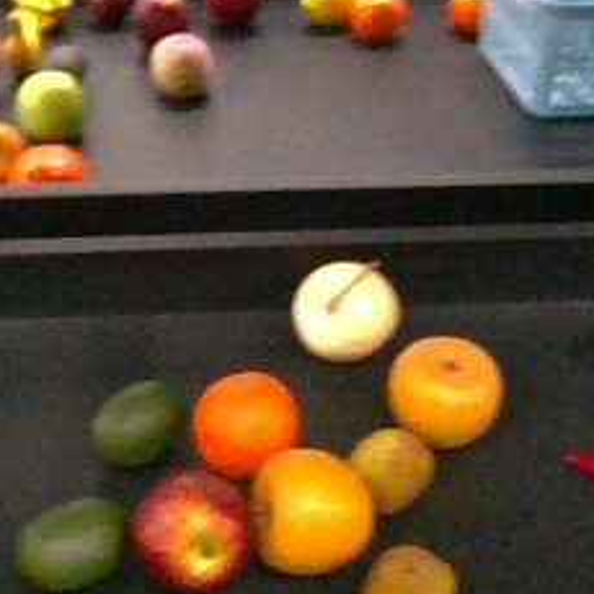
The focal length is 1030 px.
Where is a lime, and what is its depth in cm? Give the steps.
Location: (73, 543)
Edges: (16, 564), (124, 528)
Size in pixels = sqrt((124 - 16)**2 + (564 - 528)**2) = 114 px
True size ~ 7.6 cm
Depth = focal length * true size / size in pixels = 1030 * 7.6 / 114 = 68.7 cm
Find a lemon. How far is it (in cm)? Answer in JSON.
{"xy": [326, 1], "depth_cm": 179.1}
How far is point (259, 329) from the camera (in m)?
0.97
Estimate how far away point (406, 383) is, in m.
0.84
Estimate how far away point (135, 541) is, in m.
0.71
